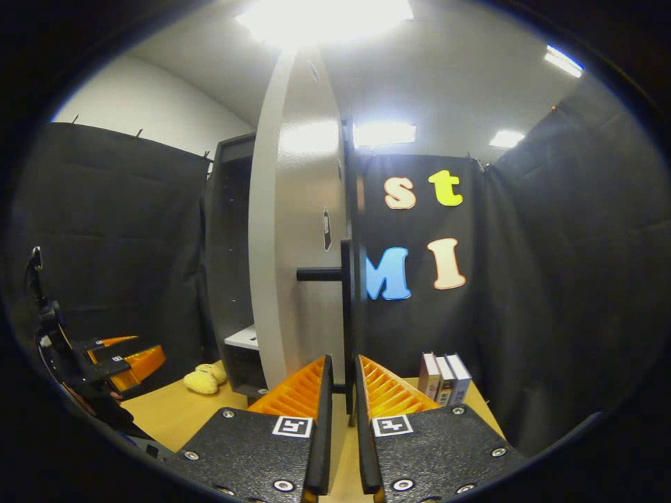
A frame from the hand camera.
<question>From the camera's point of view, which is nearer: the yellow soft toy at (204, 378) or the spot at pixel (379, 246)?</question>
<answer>the yellow soft toy at (204, 378)</answer>
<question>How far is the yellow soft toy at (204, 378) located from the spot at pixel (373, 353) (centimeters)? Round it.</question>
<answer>75 centimeters</answer>
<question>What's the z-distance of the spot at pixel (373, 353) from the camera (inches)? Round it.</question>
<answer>37 inches</answer>
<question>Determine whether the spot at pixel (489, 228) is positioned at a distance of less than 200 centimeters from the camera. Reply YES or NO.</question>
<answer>YES</answer>
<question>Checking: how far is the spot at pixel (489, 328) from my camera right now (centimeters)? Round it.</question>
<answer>75 centimeters</answer>
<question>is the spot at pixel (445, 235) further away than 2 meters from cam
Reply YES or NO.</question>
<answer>NO</answer>
